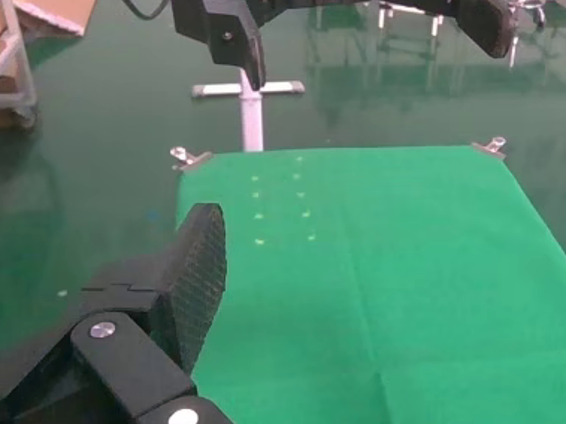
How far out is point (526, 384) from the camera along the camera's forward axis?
0.713m

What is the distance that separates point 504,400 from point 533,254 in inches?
10.50

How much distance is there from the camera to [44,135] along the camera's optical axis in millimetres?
2520

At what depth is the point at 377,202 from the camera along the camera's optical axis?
1.041 m

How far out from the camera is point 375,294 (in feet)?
2.852

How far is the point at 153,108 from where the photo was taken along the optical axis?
2666mm

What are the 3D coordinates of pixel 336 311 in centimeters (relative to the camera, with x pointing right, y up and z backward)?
(7.2, -12.8, -85.1)

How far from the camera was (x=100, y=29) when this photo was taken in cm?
347.5

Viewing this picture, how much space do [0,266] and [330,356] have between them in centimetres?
137.7

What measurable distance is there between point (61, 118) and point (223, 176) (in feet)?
5.504

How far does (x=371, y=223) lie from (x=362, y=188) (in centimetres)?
9.7

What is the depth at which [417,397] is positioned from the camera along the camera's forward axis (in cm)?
72.4

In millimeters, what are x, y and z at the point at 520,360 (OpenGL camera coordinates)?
(281, -177, -743)

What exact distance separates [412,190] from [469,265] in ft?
0.665

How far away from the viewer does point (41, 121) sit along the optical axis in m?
2.614

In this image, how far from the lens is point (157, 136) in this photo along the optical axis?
97.38 inches

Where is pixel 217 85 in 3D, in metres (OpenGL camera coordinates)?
(-0.264, 0.532, -2.808)

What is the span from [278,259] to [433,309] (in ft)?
0.792
